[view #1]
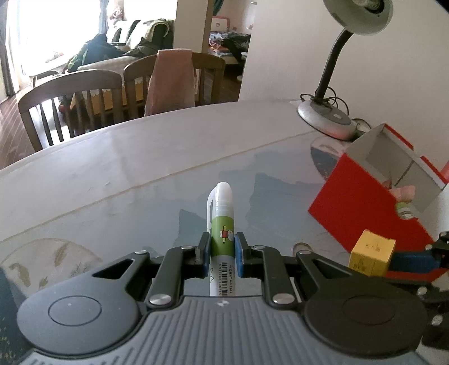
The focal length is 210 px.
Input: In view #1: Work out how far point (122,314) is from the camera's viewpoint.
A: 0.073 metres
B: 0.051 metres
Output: B
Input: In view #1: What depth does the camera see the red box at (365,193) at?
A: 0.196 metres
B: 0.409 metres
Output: A
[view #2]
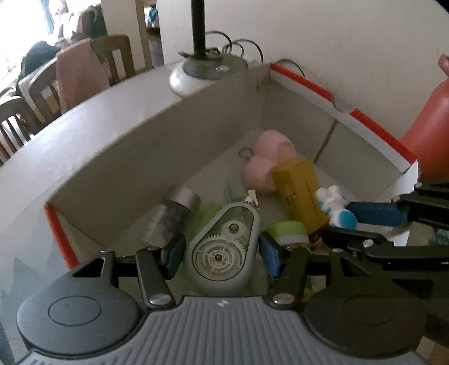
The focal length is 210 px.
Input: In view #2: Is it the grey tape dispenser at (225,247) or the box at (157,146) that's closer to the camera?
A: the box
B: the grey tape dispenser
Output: B
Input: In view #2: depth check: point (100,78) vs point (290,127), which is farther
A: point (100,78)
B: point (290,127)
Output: A
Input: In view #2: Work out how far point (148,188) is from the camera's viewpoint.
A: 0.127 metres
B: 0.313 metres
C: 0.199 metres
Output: C
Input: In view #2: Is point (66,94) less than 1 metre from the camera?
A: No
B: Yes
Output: B
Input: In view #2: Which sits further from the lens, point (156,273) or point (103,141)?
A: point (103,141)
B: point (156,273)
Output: A
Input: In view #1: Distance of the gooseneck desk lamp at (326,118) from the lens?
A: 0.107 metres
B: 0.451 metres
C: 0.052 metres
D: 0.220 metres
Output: B
